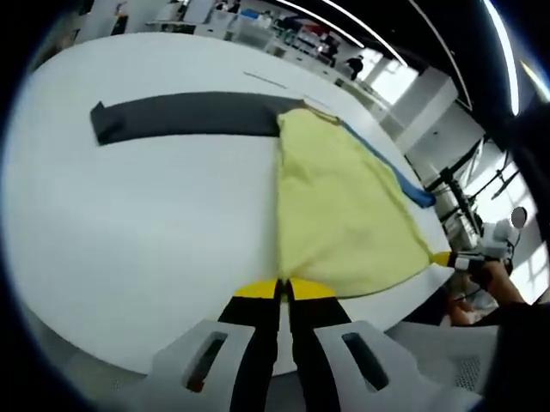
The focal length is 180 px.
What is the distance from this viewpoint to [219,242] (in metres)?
0.135

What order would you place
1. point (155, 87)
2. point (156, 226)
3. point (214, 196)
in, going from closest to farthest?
point (156, 226), point (214, 196), point (155, 87)

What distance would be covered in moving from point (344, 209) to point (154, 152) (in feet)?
0.765

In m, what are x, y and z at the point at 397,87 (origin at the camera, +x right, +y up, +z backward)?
(3.170, 3.174, -3.524)

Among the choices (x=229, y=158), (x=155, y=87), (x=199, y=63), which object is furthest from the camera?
(x=199, y=63)

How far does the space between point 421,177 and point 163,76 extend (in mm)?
4949

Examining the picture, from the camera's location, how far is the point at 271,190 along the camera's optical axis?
19.4cm

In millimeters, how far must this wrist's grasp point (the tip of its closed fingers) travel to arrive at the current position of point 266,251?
30

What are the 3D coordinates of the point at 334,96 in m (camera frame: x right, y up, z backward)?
(0.228, 0.464, -0.674)

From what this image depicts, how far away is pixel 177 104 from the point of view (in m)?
0.212

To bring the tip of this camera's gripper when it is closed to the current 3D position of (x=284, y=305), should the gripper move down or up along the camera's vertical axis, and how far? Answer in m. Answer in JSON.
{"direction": "down", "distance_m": 0.030}

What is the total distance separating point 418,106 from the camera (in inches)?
106.55

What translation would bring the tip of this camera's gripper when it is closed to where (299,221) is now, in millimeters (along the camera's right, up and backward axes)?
(20, 33, -58)

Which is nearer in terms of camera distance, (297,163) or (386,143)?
(297,163)

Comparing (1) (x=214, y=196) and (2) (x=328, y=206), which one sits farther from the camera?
(2) (x=328, y=206)

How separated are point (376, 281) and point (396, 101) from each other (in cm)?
475.3

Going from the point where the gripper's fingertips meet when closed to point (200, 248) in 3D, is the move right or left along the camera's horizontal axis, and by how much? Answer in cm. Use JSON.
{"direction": "left", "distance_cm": 5.9}

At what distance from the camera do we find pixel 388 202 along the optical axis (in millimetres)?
309

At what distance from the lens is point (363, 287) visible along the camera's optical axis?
170mm

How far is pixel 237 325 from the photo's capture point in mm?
62

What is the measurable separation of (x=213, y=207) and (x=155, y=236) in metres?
0.058

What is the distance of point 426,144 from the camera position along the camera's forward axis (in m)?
3.350

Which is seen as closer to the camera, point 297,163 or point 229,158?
point 229,158

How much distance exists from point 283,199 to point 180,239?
0.110 meters

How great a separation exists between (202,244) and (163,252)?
32 millimetres

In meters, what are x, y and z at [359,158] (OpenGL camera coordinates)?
(0.162, 0.094, -0.350)

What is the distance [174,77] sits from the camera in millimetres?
257
